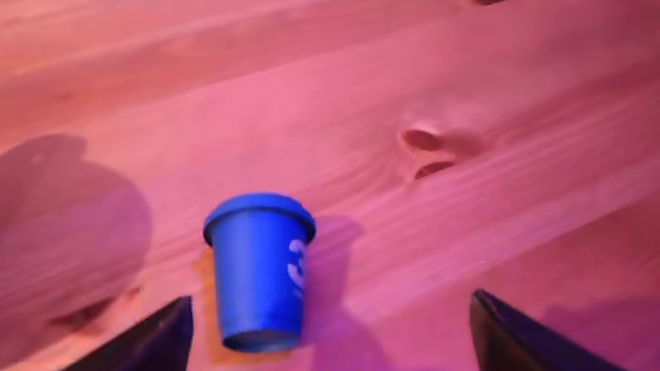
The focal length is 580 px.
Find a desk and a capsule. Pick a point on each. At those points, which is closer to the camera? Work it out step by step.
Desk: pixel (555, 103), depth ≈ 26.4 cm
Capsule: pixel (259, 271), depth ≈ 17.0 cm
Compare the depths: 17.0 < 26.4
Closer to the camera: capsule
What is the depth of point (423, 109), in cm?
26.0
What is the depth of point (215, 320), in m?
0.189
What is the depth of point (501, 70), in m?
0.280
